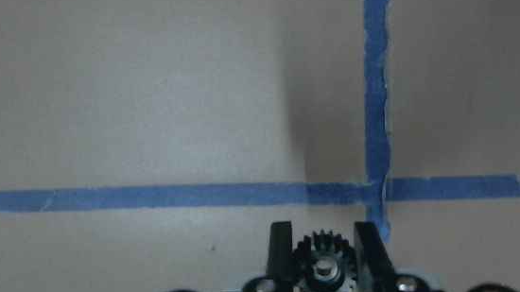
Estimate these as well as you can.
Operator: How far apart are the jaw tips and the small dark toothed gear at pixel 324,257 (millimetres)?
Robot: Around 11 millimetres.
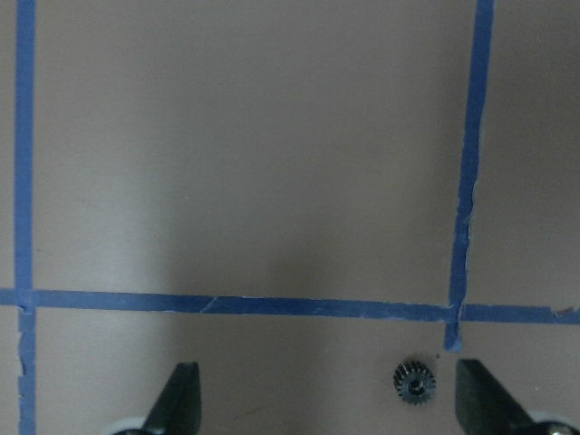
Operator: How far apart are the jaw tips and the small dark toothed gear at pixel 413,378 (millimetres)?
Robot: Around 101 millimetres.
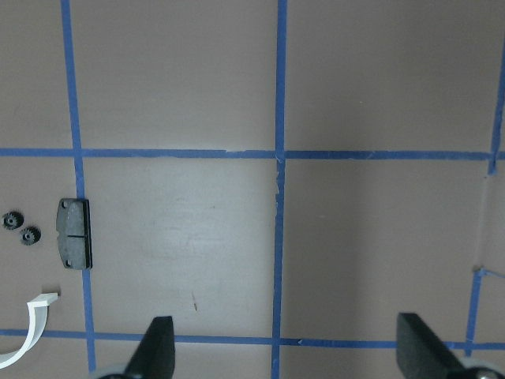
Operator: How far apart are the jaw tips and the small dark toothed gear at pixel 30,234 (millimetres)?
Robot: Around 405 millimetres.
